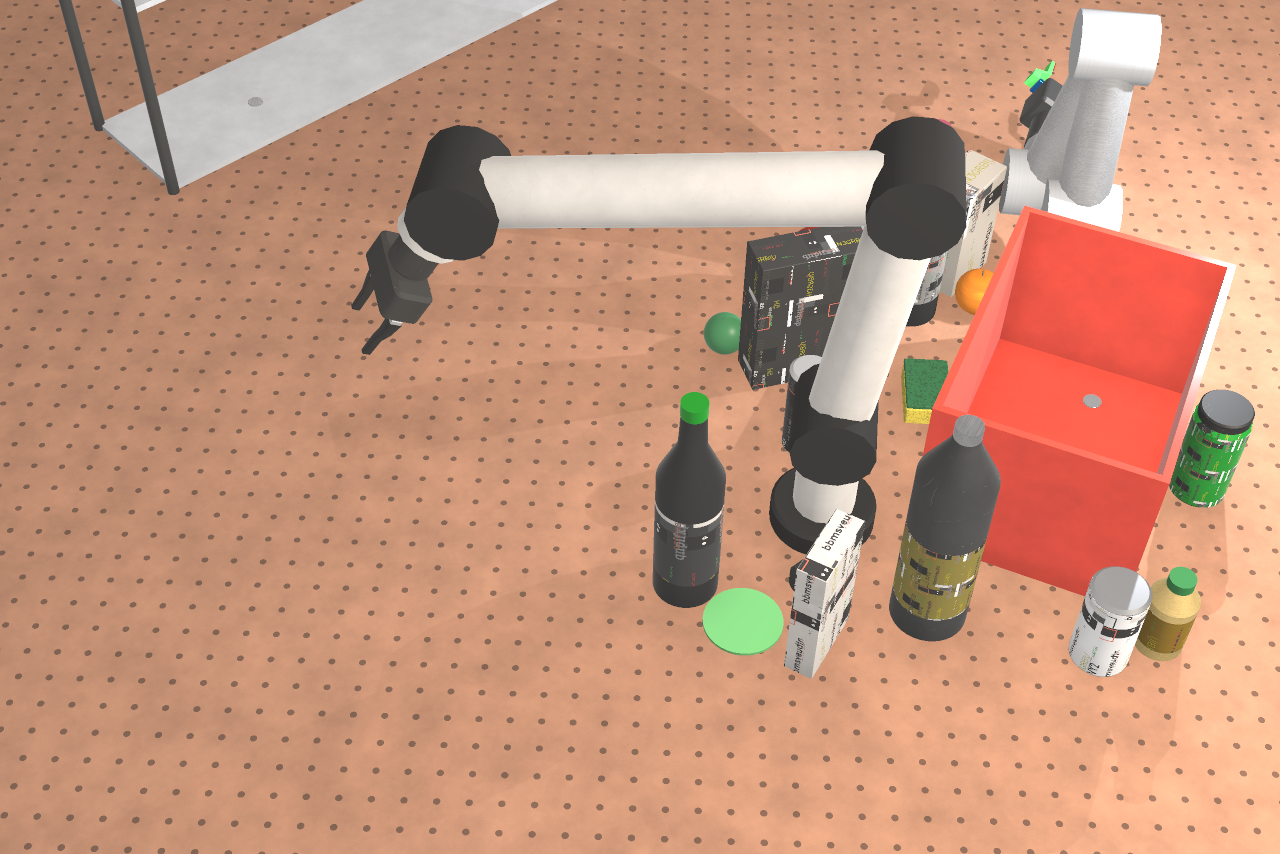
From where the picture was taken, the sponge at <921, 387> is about 7 ft away.
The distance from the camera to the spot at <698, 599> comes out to 6 ft.
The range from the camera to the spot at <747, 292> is 7 ft.
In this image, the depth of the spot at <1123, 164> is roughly 8 ft.
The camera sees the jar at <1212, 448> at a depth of 6 ft.
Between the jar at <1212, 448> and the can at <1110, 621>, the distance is 1 ft.
